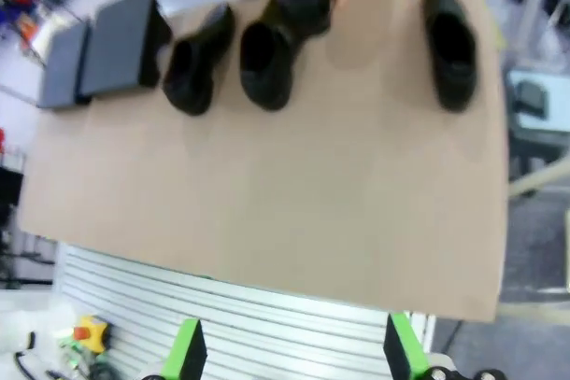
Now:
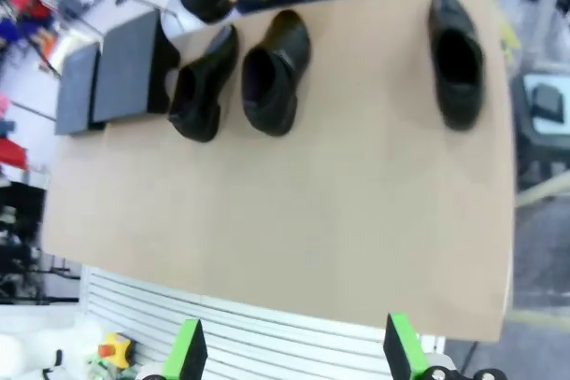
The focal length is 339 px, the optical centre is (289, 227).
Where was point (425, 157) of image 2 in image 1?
[420, 136]
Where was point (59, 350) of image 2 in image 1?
[32, 333]
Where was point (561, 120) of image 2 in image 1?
[543, 116]
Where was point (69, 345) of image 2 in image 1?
[43, 328]
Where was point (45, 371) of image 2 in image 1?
[17, 354]
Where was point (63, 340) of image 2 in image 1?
[36, 322]
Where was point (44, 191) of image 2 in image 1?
[19, 174]
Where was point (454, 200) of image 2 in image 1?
[448, 178]
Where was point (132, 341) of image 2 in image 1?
[108, 324]
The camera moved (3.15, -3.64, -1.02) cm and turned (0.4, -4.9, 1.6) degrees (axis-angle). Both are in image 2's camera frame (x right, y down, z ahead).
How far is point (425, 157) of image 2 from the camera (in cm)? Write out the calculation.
In image 1: (420, 136)
Lens distortion: too large to triangulate
Estimated depth: about 46.4 cm
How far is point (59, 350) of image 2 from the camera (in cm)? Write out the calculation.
In image 1: (32, 333)
Lens distortion: too large to triangulate
Estimated depth: about 73.1 cm
